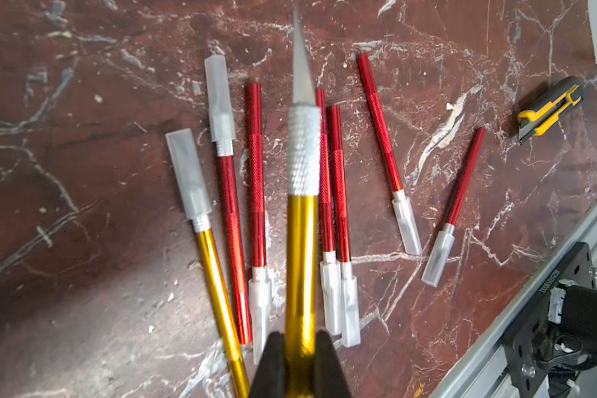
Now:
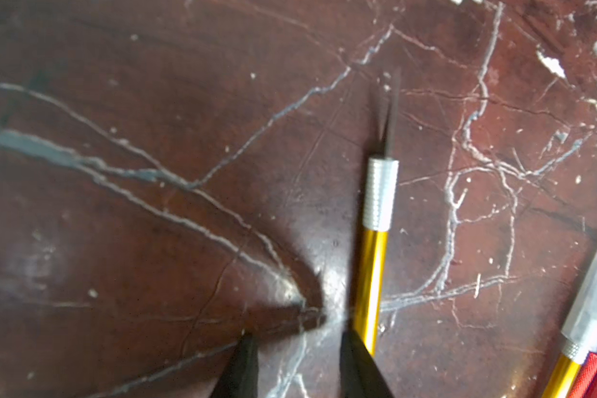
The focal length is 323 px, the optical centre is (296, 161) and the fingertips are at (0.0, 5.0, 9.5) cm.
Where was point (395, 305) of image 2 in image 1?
out of view
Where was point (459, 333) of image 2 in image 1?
[58, 281]
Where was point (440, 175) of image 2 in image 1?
out of view
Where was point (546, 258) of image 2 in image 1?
[117, 174]
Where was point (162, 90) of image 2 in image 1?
out of view
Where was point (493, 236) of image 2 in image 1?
[25, 191]
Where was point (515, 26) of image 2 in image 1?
out of view
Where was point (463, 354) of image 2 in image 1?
[82, 293]
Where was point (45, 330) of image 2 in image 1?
out of view
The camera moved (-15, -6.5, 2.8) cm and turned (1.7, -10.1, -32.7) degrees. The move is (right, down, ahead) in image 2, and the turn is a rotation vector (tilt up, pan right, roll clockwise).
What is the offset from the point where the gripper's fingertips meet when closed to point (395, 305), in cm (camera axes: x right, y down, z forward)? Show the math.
Same point in image 1: out of view, so can't triangulate
Estimated depth ≈ 11.1 cm
Right of the camera ≈ 3.4 cm
Down from the camera ≈ 4.7 cm
Offset = (right, down, depth) − fingertips = (3.4, 4.7, 11.1) − (0.0, 5.0, 9.5) = (3.4, -0.3, 1.6) cm
Is that point where the fingertips would close? no
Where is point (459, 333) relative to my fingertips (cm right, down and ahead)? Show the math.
Same point in image 1: (58, 281)
Lens distortion: small
Without the rotation = (58, 281) rotated by (-1.7, 10.1, 32.7) degrees = (108, 160)
Disparity in x = 108 − 459 = -351 px
Pixels from centre = 108 − 296 = -188 px
Depth = (focal length × move right − pixels from centre × move ahead) ÷ disparity = (323 × (-15) − (-188) × 2.8) ÷ (-351) = (-4845 − (-526.4)) ÷ (-351) = -4318.6 ÷ (-351) = 12.3 cm
Right of the camera ≈ 6.2 cm
Down from the camera ≈ 6.2 cm
Offset = (right, down, depth) − fingertips = (6.2, 6.2, 12.3) − (0.0, 5.0, 9.5) = (6.2, 1.2, 2.8) cm
Is that point where the fingertips would close? no
